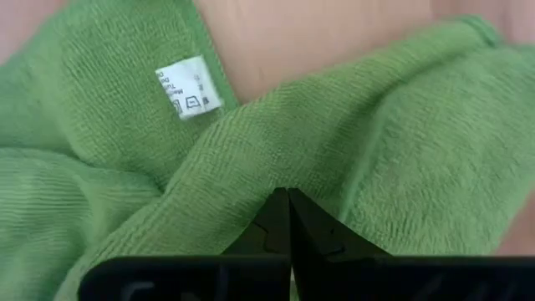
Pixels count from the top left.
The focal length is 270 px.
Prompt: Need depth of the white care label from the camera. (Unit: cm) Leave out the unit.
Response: 12.1

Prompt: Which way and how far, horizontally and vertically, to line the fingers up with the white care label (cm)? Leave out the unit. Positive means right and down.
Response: (-5.0, -4.6)

